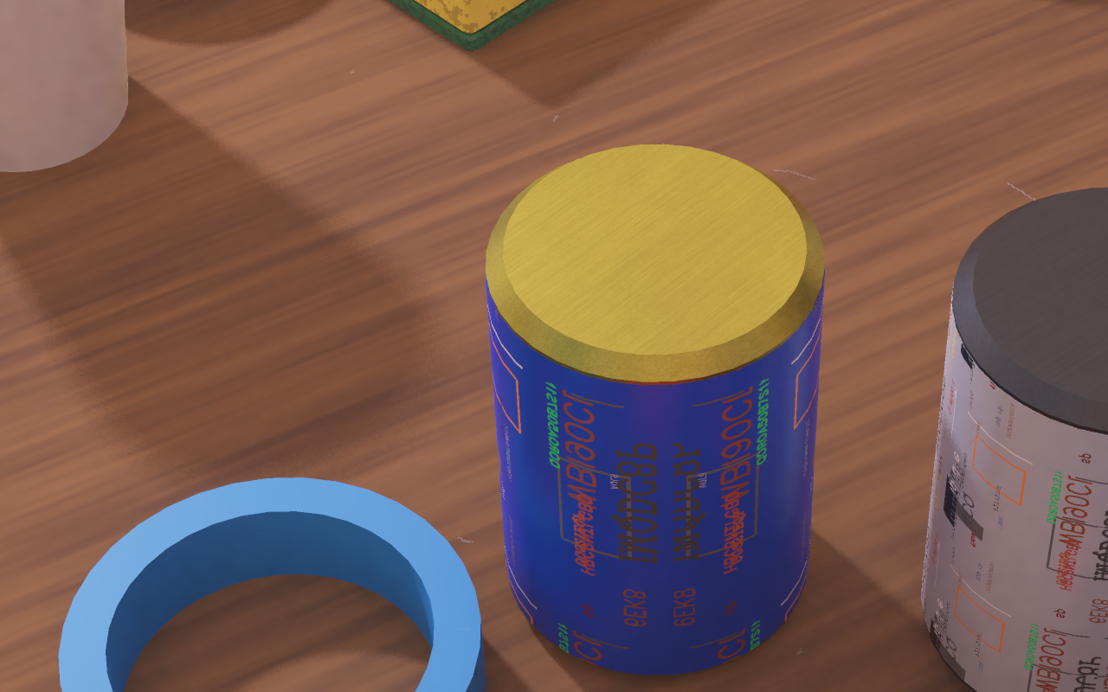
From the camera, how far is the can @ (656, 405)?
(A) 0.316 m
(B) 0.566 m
(B)
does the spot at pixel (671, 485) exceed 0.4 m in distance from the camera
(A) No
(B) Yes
(B)
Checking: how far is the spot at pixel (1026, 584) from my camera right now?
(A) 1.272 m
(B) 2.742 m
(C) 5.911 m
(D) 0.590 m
(D)
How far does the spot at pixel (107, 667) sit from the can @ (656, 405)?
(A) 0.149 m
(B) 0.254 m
(A)
